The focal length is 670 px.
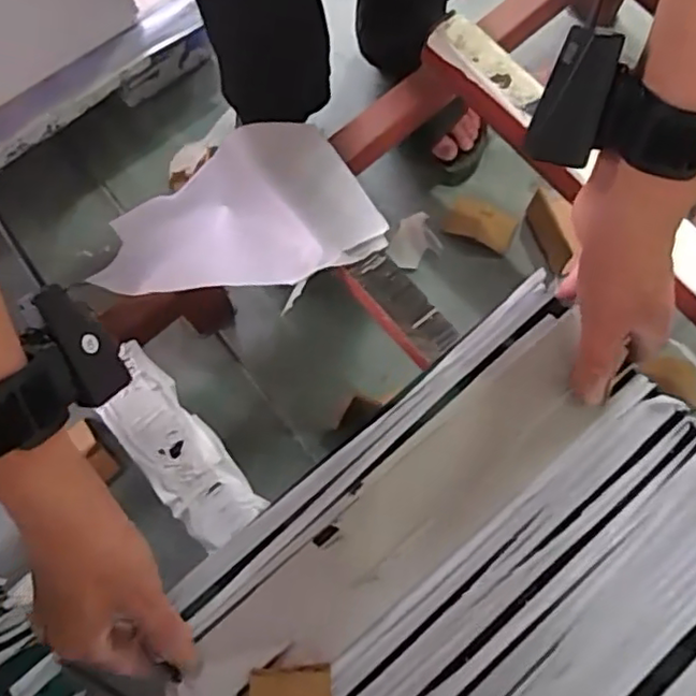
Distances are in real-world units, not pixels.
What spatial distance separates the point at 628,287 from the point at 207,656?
0.341 m

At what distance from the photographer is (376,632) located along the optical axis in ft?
1.417

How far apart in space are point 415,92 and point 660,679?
64.3 cm

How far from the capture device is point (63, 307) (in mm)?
347

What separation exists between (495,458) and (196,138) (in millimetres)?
706

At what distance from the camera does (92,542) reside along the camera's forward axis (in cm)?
35.3

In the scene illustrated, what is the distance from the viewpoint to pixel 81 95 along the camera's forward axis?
839 millimetres

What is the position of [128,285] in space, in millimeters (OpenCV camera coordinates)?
(-259, -75, 764)

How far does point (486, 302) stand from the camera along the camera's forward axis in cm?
90.8

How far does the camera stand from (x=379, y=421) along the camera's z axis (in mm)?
457

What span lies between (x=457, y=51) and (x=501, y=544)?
54.2 cm

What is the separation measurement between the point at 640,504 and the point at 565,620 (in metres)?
0.091

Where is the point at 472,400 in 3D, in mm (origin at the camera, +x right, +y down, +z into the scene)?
(82, 34, 465)

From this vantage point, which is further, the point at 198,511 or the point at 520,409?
the point at 198,511

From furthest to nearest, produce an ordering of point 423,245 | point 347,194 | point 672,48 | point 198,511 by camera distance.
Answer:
point 423,245 → point 347,194 → point 198,511 → point 672,48

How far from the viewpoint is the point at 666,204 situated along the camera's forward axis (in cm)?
37.3

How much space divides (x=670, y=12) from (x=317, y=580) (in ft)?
1.217

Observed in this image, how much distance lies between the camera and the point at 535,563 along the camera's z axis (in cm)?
45.1

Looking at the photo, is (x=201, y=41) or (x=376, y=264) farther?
(x=201, y=41)

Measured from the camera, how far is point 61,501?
34.0 centimetres

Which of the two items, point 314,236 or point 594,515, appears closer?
point 594,515

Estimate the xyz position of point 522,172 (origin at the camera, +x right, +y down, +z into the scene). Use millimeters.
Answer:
(240, -247, 938)

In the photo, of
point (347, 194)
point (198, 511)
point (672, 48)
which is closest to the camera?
point (672, 48)
